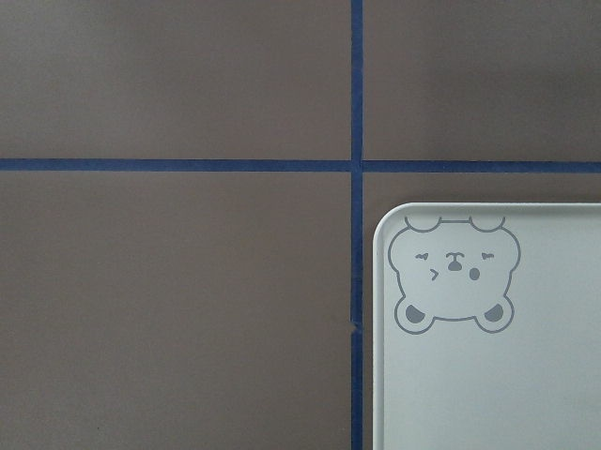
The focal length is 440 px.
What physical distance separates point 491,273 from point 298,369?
0.599 feet

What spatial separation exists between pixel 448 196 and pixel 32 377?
37.7 cm

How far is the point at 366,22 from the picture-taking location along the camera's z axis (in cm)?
36.5

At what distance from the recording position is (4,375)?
1.171 ft

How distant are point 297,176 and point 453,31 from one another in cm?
18.0

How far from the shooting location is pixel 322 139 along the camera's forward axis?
1.197 ft

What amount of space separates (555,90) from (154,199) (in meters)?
0.35

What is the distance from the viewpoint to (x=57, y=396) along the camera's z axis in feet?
1.18

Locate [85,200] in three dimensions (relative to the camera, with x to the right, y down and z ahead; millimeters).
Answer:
(-176, -23, 358)

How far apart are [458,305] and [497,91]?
0.604 ft

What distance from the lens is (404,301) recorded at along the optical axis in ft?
1.20

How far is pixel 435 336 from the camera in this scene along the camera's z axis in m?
0.37

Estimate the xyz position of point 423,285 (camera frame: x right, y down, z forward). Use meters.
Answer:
(0.103, 0.049, 0.368)

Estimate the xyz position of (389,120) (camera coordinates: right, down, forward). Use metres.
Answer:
(0.074, -0.090, 0.367)

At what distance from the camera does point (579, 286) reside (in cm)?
37.3

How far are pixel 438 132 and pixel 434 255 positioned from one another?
10.4 centimetres

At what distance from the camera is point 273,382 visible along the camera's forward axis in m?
0.36

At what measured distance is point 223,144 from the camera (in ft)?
1.19
